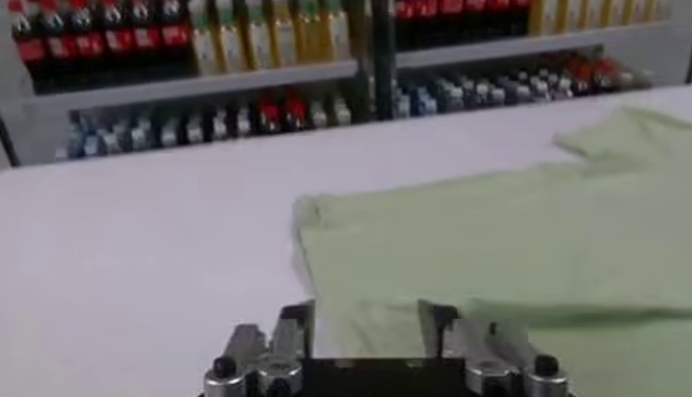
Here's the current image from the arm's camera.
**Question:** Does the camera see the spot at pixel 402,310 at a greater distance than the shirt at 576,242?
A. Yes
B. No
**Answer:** B

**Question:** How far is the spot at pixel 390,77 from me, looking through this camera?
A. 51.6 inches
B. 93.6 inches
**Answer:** A

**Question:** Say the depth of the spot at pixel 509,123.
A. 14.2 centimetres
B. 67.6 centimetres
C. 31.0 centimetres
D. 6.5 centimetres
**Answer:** B

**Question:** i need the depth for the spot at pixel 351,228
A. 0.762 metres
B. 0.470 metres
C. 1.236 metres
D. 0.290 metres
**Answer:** B

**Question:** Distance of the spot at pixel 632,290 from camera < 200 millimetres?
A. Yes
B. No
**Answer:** B

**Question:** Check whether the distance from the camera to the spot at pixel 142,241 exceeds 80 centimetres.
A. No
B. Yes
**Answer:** A

